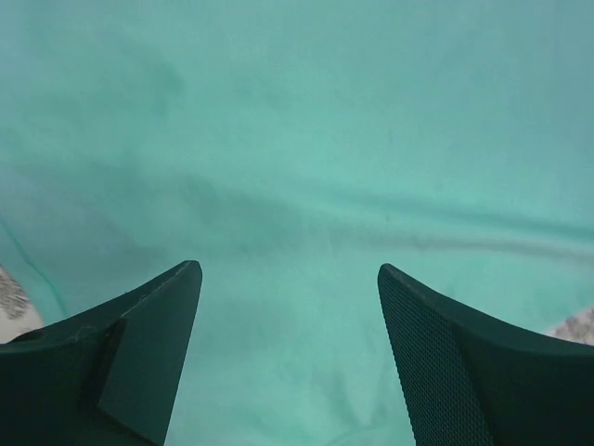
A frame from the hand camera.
Camera-wise, pixel (559, 197) or pixel (59, 367), which is closer? Answer in a sentence.
That's pixel (59, 367).
For this image, determine the depth of pixel (405, 260). Tell me briefly.
Approximately 10.7 inches.
depth of pixel (535, 123) relative to pixel (271, 68), how much more
Answer in a sentence.
Depth difference is 2.5 inches.
